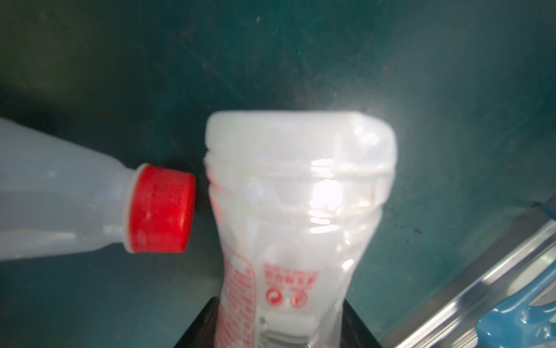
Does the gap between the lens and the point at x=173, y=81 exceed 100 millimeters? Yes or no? No.
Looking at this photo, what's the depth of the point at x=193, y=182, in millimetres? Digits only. 75
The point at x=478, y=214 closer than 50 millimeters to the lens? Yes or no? No.
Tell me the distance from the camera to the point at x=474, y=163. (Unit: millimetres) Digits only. 105
